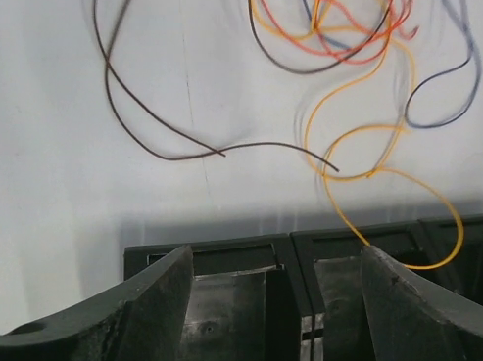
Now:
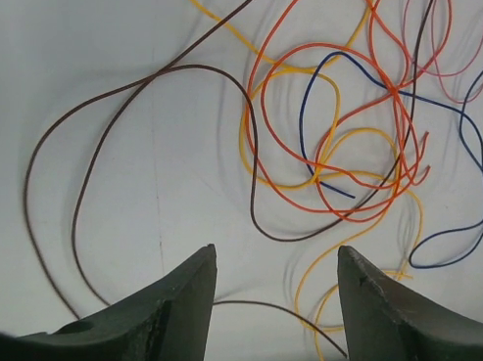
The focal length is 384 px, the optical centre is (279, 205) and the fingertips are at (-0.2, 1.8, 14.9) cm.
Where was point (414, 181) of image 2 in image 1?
[405, 36]
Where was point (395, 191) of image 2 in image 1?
[387, 40]
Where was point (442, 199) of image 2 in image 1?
[431, 58]
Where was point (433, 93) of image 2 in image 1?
out of view
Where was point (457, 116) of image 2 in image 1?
out of view
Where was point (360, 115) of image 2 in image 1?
out of view
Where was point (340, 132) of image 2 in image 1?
out of view
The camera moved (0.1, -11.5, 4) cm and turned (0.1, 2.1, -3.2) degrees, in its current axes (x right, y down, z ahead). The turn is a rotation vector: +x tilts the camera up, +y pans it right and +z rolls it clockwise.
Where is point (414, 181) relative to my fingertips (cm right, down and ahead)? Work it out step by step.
Match in image 1: (405, 36)
Lens distortion: small
With the camera's turn undone = (405, 36) rotated by (-0.1, -2.1, 3.2) degrees = (399, 46)
Parallax in y = 46 - 181 = -135 px
Pixels from centre = 46 - 205 = -159 px
Depth = (focal length * move down - pixels from centre * move ahead) / parallax = (384 * (-11.5) - (-159) * 4) / (-135) = (-4416 - (-636)) / (-135) = -3780 / (-135) = 28.0 cm
Right of the camera = (x - centre x) * depth / focal length = (414 - 279) * 28.0 / 384 = 9.8 cm
Down from the camera = (y - centre y) * depth / focal length = (181 - 205) * 28.0 / 384 = -1.8 cm
From the fingertips = (right, down, depth) - fingertips = (9.8, -1.8, 28.0) - (-0.2, 1.8, 14.9) = (10.0, -3.6, 13.1) cm
Would closing now pinch that exact spot? no
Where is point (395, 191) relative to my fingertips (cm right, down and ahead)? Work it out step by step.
Match in image 1: (387, 40)
Lens distortion: small
With the camera's turn undone = (387, 40) rotated by (-0.1, -2.1, 3.2) degrees = (381, 48)
Parallax in y = 48 - 191 = -143 px
Pixels from centre = 48 - 205 = -157 px
Depth = (focal length * move down - pixels from centre * move ahead) / parallax = (384 * (-11.5) - (-157) * 4) / (-143) = (-4416 - (-628)) / (-143) = -3788 / (-143) = 26.5 cm
Right of the camera = (x - centre x) * depth / focal length = (395 - 279) * 26.5 / 384 = 8.0 cm
Down from the camera = (y - centre y) * depth / focal length = (191 - 205) * 26.5 / 384 = -1.0 cm
From the fingertips = (right, down, depth) - fingertips = (8.0, -1.0, 26.5) - (-0.2, 1.8, 14.9) = (8.2, -2.8, 11.6) cm
Would closing now pinch that exact spot? no
